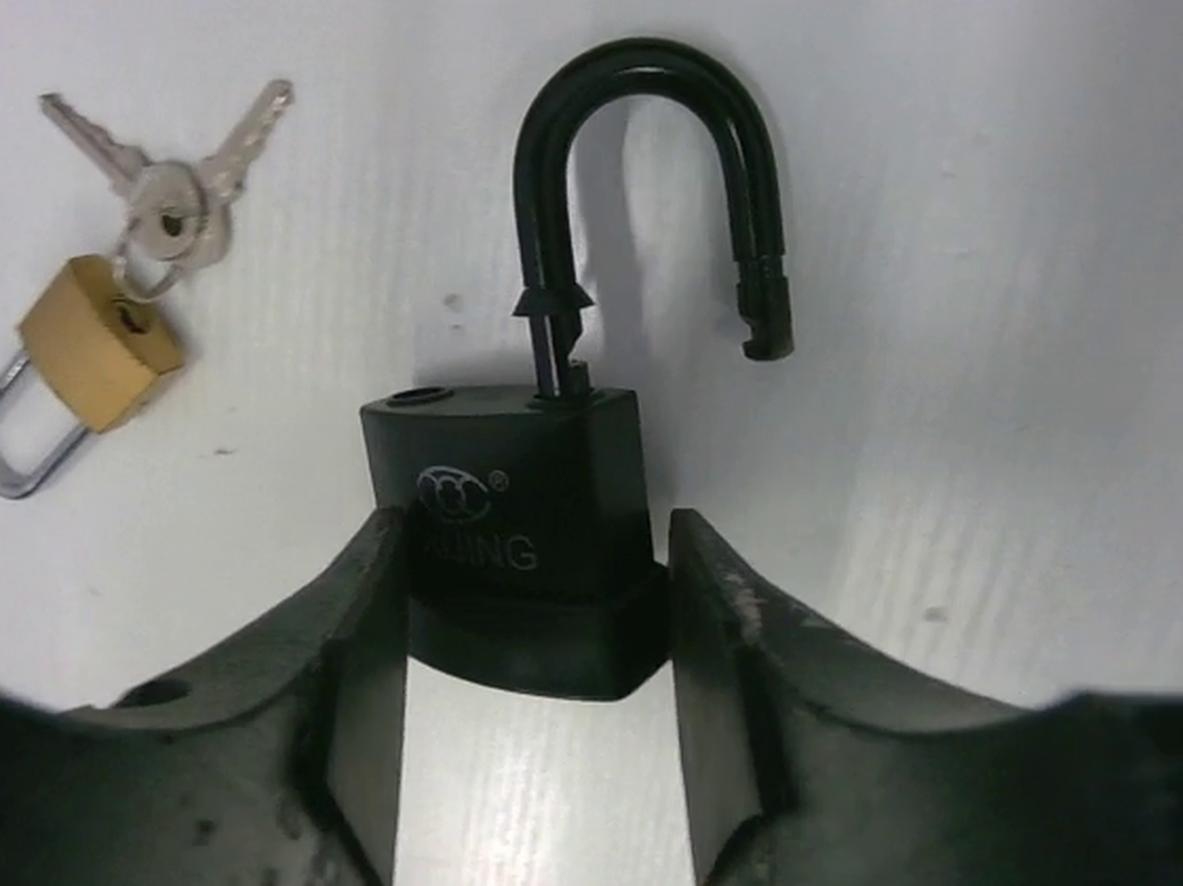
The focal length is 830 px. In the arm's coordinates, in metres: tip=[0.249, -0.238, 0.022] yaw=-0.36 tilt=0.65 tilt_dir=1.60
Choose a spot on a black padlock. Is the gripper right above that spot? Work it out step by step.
Black padlock: pixel (538, 587)
Going straight down, the gripper lands at: (545, 528)
Error right in the picture ≈ 0.004 m
Error up in the picture ≈ -0.002 m
Picture right, in the arm's axes = (cos(yaw), sin(yaw)) = (cos(-0.36), sin(-0.36)) = (0.936, -0.352)
Picture up, in the arm's axes = (-sin(yaw), cos(yaw)) = (0.352, 0.936)
Move = error right × picture right + error up × picture up = 0.004 × (0.936, -0.352) + (-0.002) × (0.352, 0.936) = (0.003, -0.003) m
Target = tip + move = (0.249, -0.238) + (0.003, -0.003) = (0.252, -0.241) m
Length of the move = √(0.003² + (-0.003)²) = 0.004 m
Lined up (within 0.02 m)? 0.004 < 0.02, so yes
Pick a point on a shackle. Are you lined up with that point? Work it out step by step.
Shackle: pixel (627, 66)
Going straight down, the gripper lands at: (545, 528)
Error right in the picture ≈ 0.013 m
Error up in the picture ≈ 0.078 m
Picture right, in the arm's axes = (cos(yaw), sin(yaw)) = (cos(-0.36), sin(-0.36)) = (0.936, -0.352)
Picture up, in the arm's axes = (-sin(yaw), cos(yaw)) = (0.352, 0.936)
Move = error right × picture right + error up × picture up = 0.013 × (0.936, -0.352) + 0.078 × (0.352, 0.936) = (0.040, 0.068) m
Target = tip + move = (0.249, -0.238) + (0.040, 0.068) = (0.289, -0.170) m
Length of the move = √(0.040² + 0.068²) = 0.079 m
Lined up (within 0.02 m)? 0.079 ≥ 0.02, so no
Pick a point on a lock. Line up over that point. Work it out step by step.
Lock: pixel (104, 351)
Going straight down, the gripper lands at: (545, 528)
Error right in the picture ≈ -0.094 m
Error up in the picture ≈ 0.028 m
Picture right, in the arm's axes = (cos(yaw), sin(yaw)) = (cos(-0.36), sin(-0.36)) = (0.936, -0.352)
Picture up, in the arm's axes = (-sin(yaw), cos(yaw)) = (0.352, 0.936)
Move = error right × picture right + error up × picture up = -0.094 × (0.936, -0.352) + 0.028 × (0.352, 0.936) = (-0.078, 0.059) m
Target = tip + move = (0.249, -0.238) + (-0.078, 0.059) = (0.171, -0.179) m
Length of the move = √((-0.078)² + 0.059²) = 0.098 m
Lined up before the move (within 0.02 m)? 0.098 ≥ 0.02, so no
